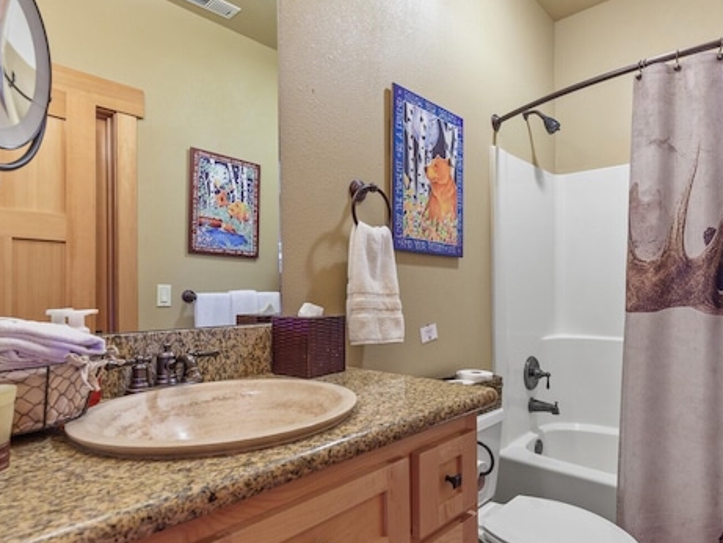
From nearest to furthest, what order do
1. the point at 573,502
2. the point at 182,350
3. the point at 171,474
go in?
the point at 171,474, the point at 182,350, the point at 573,502

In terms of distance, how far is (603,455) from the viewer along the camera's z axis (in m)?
2.13

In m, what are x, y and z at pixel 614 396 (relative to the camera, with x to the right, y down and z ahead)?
(1.29, 0.64, 2.16)

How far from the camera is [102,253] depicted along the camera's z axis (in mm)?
995

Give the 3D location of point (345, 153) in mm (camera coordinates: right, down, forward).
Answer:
(-40, -357, 1427)

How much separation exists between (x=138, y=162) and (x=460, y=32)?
1433 millimetres

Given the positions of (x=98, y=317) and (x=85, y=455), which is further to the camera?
(x=98, y=317)

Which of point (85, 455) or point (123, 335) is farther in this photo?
point (123, 335)

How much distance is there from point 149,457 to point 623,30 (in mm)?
2776

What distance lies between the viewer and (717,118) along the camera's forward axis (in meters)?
1.45

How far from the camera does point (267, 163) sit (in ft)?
4.07

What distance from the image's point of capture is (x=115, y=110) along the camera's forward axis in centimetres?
103

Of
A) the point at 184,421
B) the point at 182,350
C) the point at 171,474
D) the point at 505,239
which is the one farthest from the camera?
the point at 505,239

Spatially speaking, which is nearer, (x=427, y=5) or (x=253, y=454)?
(x=253, y=454)

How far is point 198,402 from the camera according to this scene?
0.94 metres

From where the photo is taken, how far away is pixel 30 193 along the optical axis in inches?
36.5

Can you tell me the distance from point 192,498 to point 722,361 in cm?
163

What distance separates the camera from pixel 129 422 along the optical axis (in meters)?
0.83

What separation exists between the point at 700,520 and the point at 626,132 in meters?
1.78

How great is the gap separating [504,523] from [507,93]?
184 centimetres

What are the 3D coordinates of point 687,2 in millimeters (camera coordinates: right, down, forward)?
(1565, -1288, 2080)

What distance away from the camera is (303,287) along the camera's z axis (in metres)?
1.31

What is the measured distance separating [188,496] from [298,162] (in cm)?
97
